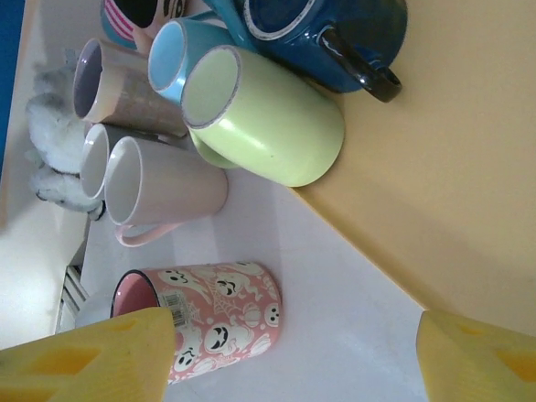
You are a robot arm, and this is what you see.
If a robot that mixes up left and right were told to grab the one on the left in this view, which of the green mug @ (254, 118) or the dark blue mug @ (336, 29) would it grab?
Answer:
The dark blue mug.
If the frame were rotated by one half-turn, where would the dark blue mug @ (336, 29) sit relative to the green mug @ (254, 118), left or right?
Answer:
Left.
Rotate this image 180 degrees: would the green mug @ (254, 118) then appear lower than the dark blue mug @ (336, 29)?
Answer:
No.
